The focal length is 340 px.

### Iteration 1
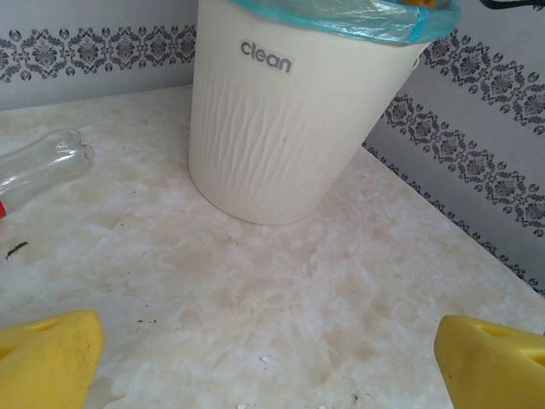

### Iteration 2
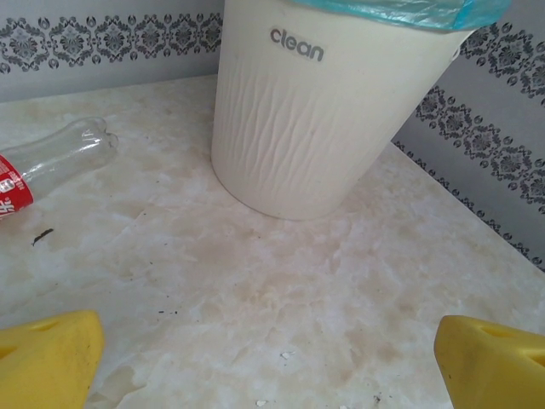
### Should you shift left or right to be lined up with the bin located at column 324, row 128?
right

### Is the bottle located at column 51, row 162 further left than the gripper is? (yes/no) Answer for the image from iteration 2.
yes

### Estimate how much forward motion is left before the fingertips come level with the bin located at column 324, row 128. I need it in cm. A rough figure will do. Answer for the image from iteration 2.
27

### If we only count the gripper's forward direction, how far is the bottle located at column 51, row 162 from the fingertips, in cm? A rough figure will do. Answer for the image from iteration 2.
28

